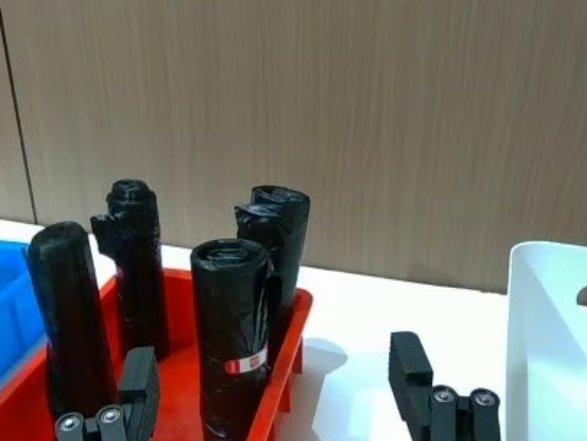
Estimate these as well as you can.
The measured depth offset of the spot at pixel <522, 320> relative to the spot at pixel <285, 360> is 8.3 centimeters.
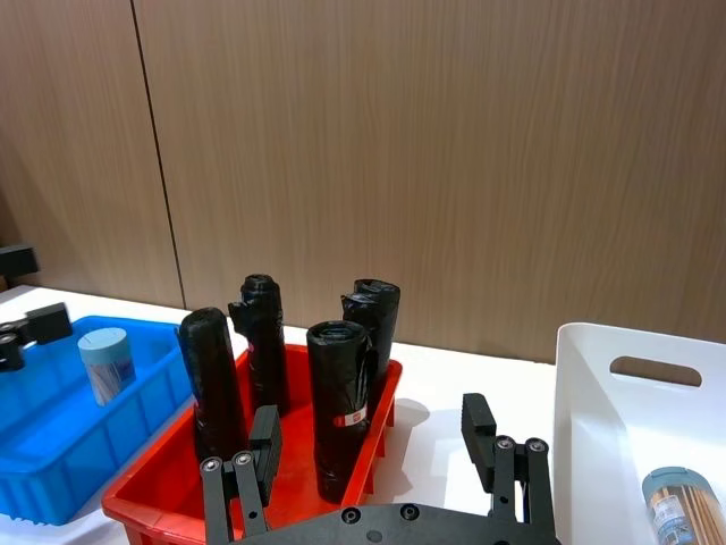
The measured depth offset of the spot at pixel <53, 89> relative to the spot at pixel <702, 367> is 25.8 centimeters.
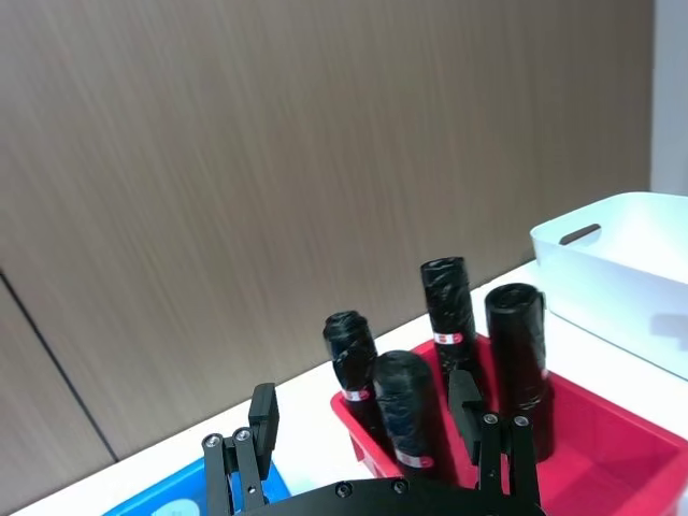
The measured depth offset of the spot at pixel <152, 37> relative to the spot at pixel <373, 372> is 13.8 centimeters.
